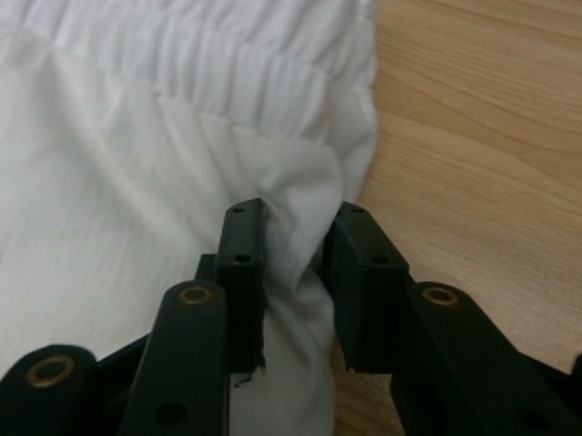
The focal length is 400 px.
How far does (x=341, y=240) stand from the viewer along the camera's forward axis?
0.287 ft

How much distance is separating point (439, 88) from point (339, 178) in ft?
0.226

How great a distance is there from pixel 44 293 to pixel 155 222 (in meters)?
0.032

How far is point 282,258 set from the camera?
0.093 m

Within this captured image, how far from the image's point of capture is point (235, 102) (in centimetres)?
12.7

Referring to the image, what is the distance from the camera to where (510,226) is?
4.92 inches

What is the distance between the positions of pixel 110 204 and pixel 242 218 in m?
0.043

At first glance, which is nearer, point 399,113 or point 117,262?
point 117,262

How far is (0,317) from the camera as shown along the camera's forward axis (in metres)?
0.090

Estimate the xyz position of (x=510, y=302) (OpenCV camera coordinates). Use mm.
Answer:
(60, 23, 115)

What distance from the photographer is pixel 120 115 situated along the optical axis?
0.415 feet

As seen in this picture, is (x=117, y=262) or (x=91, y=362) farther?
(x=117, y=262)

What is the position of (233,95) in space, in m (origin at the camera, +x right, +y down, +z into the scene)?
(-0.019, -0.040, 0.128)

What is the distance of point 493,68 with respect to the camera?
0.152 meters

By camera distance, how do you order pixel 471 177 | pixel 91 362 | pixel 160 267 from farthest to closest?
1. pixel 471 177
2. pixel 160 267
3. pixel 91 362

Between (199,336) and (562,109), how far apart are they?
14.7 cm

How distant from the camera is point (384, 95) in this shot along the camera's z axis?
141mm

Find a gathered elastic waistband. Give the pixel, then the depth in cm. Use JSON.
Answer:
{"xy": [233, 64], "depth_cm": 13.3}
